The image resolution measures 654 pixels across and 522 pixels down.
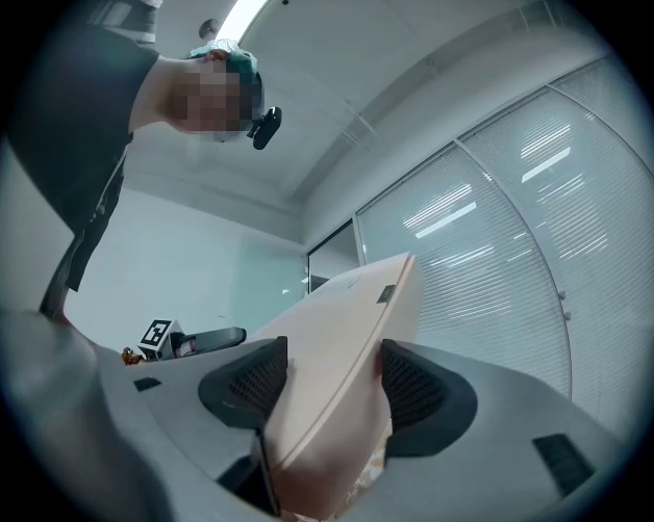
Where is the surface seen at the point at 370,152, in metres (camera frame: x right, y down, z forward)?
(0.499, -1.267, 1.578)

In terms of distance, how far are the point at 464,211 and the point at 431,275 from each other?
17.53 inches

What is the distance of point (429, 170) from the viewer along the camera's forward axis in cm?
98.8

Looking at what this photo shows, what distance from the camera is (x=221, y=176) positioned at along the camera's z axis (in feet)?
6.59

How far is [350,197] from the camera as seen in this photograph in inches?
65.59

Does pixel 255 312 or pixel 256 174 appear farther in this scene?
pixel 256 174

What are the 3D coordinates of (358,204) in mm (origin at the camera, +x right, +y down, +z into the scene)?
(320, -575, 1519)

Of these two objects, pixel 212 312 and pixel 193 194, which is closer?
pixel 212 312

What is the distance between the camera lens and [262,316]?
1.55m

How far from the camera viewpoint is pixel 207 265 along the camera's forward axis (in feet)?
4.58

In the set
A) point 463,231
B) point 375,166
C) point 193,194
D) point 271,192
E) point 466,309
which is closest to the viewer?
point 466,309

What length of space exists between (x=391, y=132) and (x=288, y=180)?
1571 mm

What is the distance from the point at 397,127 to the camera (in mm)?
1301

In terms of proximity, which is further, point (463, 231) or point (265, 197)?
point (265, 197)

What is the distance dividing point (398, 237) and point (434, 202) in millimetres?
364

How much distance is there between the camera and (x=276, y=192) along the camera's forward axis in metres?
2.48

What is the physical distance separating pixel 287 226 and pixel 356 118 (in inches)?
70.20

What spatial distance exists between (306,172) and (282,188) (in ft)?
1.75

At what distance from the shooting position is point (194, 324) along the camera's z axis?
114.0 cm

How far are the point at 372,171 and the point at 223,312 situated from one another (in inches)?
81.62

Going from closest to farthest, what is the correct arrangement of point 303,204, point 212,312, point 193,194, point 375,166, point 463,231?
point 463,231 < point 212,312 < point 375,166 < point 193,194 < point 303,204

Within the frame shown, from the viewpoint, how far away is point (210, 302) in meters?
1.30

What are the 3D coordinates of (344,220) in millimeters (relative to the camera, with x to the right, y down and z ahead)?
(184, -431, 1651)
